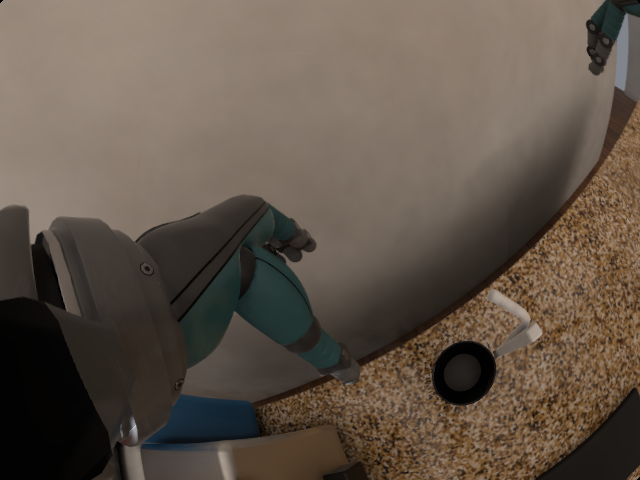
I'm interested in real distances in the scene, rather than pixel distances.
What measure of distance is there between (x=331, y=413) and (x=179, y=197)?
456 millimetres

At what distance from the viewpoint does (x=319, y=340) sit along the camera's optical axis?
0.363ft

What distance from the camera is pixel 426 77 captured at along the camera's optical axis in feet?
1.018

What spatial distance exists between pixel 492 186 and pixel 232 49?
2.332ft

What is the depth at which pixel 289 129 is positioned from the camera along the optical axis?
1.056 ft

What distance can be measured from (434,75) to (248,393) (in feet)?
5.455

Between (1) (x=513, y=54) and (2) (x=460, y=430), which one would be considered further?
(1) (x=513, y=54)

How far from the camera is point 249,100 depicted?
0.275 m

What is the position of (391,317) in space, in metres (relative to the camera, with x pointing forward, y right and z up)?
(0.948, 0.302, -0.328)

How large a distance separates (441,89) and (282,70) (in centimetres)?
27.9

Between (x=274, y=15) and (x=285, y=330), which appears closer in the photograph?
(x=285, y=330)

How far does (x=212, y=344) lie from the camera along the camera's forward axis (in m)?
0.064

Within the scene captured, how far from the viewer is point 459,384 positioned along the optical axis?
0.273 meters

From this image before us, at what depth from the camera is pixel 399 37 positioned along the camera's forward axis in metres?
0.255

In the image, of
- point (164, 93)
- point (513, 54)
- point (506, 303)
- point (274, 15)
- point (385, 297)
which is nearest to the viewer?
point (506, 303)

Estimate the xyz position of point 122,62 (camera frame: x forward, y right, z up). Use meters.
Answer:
(0.169, -0.251, 0.226)

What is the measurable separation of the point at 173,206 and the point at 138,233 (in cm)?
9.6

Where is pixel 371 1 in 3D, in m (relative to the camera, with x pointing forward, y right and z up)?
(0.208, 0.071, 0.329)

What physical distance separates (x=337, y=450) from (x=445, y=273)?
2.447 feet

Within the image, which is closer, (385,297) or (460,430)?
(460,430)

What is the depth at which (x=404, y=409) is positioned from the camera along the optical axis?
30.2 centimetres

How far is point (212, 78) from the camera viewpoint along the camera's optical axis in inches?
9.32

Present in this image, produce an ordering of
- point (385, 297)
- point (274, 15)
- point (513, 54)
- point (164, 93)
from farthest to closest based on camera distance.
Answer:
1. point (385, 297)
2. point (513, 54)
3. point (164, 93)
4. point (274, 15)
